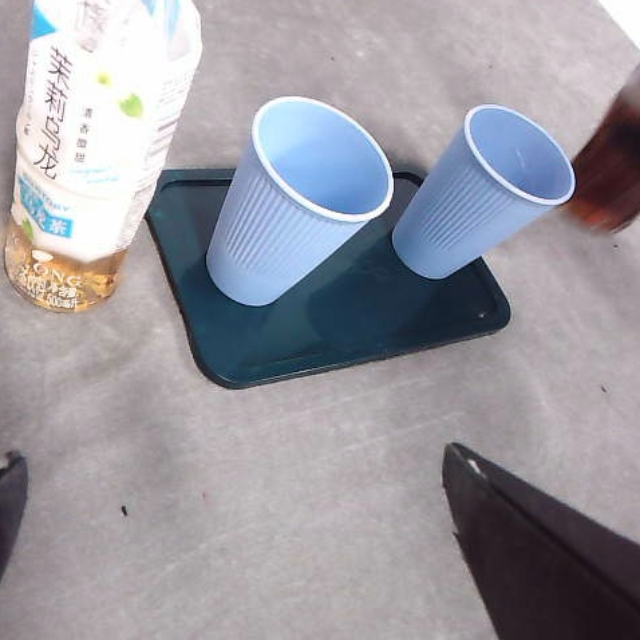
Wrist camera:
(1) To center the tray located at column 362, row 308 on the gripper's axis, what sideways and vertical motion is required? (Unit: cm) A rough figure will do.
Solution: right: 9 centimetres, then down: 7 centimetres
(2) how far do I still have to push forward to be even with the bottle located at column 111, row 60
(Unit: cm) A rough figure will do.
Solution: about 12 centimetres
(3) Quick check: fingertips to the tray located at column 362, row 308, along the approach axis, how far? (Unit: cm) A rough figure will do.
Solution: about 30 centimetres
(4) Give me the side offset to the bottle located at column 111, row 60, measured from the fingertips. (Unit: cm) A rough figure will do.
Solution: left: 4 centimetres
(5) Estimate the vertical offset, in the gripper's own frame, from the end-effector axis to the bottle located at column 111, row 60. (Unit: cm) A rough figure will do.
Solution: up: 8 centimetres
